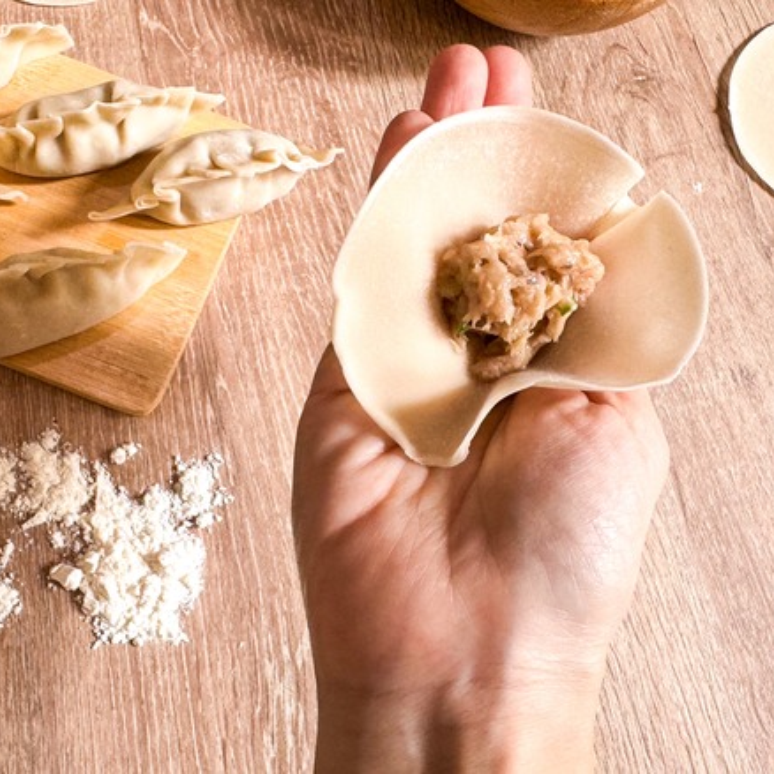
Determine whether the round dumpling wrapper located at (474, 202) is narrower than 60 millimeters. nope
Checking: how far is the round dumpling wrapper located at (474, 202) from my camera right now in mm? approximately 328 millimeters
